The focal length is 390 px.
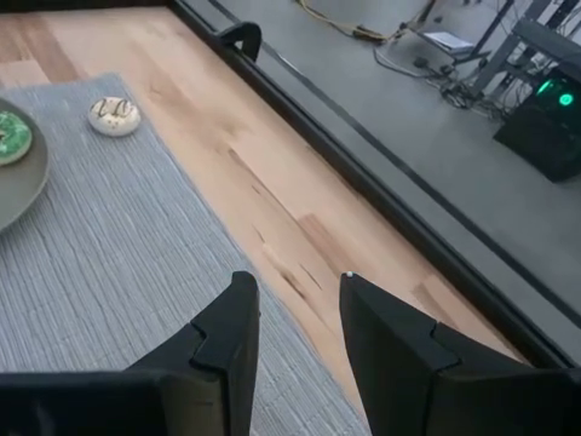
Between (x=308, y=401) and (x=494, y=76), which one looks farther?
(x=494, y=76)

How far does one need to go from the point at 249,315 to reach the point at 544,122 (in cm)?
282.9

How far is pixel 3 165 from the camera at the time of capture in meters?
0.315

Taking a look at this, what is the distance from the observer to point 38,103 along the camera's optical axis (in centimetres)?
38.3

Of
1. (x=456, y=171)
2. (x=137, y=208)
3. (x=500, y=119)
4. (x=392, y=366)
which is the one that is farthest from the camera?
(x=500, y=119)

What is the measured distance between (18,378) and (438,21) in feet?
13.668

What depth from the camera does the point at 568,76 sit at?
2282 millimetres

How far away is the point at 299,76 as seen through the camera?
2489 millimetres

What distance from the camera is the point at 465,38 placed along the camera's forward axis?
3.288 m

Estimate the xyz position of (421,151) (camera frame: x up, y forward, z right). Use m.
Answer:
(0.380, 2.317, 0.751)

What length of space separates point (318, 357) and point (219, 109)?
30.9 cm

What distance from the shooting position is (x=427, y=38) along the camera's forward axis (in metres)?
3.198

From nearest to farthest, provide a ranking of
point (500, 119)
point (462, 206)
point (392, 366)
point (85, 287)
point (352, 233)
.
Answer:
point (392, 366), point (85, 287), point (352, 233), point (462, 206), point (500, 119)

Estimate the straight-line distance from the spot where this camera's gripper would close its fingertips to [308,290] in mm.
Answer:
236

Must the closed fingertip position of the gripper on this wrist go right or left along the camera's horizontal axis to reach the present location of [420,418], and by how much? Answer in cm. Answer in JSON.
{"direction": "right", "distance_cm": 1.8}

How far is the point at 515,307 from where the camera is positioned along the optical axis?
381 millimetres

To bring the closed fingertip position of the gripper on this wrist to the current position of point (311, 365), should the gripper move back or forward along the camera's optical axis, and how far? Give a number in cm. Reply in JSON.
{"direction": "forward", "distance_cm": 18.8}

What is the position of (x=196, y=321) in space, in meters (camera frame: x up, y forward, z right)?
(-0.020, 0.075, -0.018)

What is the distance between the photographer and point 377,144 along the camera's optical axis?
2.290m

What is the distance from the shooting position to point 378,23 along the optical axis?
340.6cm

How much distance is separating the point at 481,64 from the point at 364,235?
3.177 m

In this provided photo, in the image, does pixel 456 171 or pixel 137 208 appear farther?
pixel 456 171

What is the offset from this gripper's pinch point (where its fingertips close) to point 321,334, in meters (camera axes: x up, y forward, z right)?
(-0.074, 0.207, 0.021)

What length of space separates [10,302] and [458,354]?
0.959ft

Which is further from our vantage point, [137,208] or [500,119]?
[500,119]

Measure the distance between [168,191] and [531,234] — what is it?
7.186ft

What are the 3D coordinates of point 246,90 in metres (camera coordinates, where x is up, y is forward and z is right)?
(0.168, 0.513, -0.059)
